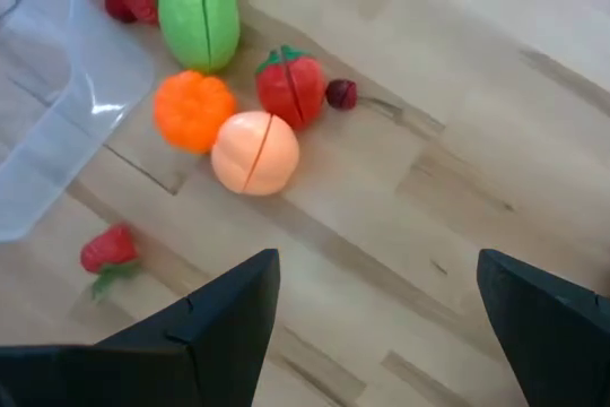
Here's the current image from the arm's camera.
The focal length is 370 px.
To crop the orange ball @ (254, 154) out of the photo while keeping the lime-green fruit @ (199, 22), which edge should you trim from: top or bottom? Answer in JSON.
Answer: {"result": "bottom"}
Would a person facing the camera need to reach to their left to get the lime-green fruit @ (199, 22)? Answer in JSON.
Answer: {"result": "no"}
